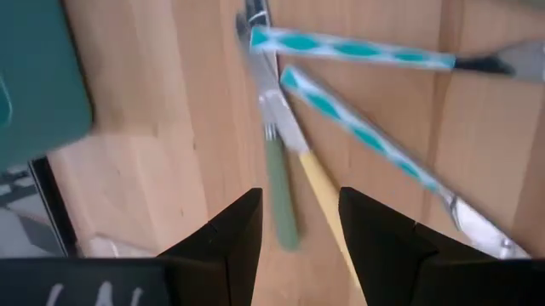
(1) Within 2.9 cm, is the end effector aimed at the pale green handle seen at (280, 191)?
Solution: no
(2) Within 2 cm, is the end effector aimed at the yellow handle seen at (319, 191)?
Solution: no
(3) Would the pale green handle seen at (280, 191) remain out ahead of the end effector after it moves 20 cm forward?
Solution: no
